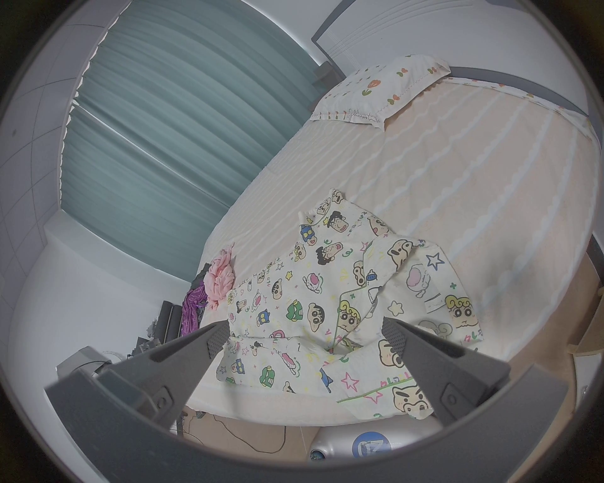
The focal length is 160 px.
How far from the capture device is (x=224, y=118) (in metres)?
1.15

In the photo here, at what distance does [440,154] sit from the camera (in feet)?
0.77

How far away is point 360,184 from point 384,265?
0.730ft

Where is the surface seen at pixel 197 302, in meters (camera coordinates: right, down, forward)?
(-0.552, 0.319, 0.744)

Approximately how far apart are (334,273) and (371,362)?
0.542 ft

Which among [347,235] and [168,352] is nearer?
[168,352]

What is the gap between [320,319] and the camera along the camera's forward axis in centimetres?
27.0

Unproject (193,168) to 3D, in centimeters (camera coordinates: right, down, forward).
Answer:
(-106.8, -73.3, 135.7)

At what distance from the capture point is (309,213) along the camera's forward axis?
1.469 feet

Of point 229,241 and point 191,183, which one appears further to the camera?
point 191,183

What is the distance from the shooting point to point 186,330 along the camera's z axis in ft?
2.18

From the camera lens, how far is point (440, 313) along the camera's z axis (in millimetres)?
150

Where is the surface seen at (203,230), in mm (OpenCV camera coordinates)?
(-1194, -143, 1813)

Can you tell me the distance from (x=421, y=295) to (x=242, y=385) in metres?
0.44

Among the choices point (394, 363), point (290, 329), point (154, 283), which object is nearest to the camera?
point (394, 363)

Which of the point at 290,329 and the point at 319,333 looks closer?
the point at 319,333

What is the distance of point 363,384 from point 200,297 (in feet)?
2.83

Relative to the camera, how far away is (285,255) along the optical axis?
435mm

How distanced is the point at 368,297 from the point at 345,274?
62 millimetres

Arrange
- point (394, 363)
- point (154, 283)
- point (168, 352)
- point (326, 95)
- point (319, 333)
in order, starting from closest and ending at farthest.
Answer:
point (168, 352) → point (394, 363) → point (319, 333) → point (326, 95) → point (154, 283)

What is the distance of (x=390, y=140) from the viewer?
350 millimetres

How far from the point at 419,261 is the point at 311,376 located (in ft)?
0.80

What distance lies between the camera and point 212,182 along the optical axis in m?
1.50
